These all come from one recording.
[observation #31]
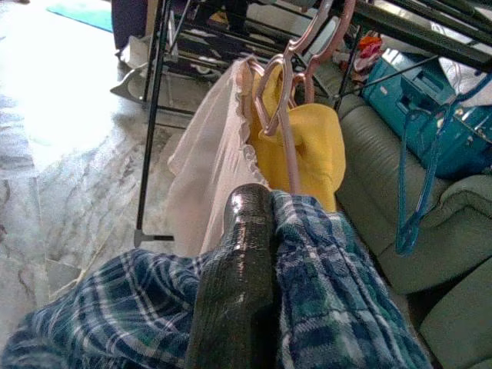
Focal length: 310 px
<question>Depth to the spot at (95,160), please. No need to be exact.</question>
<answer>The estimated depth of the spot at (95,160) from the camera is 1112mm.</answer>
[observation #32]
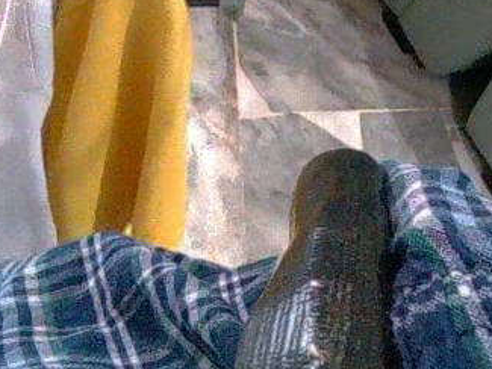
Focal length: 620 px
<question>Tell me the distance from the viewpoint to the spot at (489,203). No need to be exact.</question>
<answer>The distance between the camera and the spot at (489,203) comes out to 77mm.</answer>
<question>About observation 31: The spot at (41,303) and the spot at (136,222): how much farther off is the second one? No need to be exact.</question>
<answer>Relative to the camera, the spot at (136,222) is deeper than the spot at (41,303) by 236mm.</answer>
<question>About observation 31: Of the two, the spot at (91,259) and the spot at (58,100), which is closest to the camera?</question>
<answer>Of the two, the spot at (91,259) and the spot at (58,100), the one nearest the camera is the spot at (91,259).</answer>
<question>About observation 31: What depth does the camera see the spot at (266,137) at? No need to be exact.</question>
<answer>The spot at (266,137) has a depth from the camera of 297mm.</answer>
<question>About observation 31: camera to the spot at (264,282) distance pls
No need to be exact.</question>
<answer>The distance between the lens and the spot at (264,282) is 62mm.</answer>
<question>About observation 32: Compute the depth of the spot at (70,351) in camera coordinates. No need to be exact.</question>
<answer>The distance from the camera to the spot at (70,351) is 107mm.</answer>
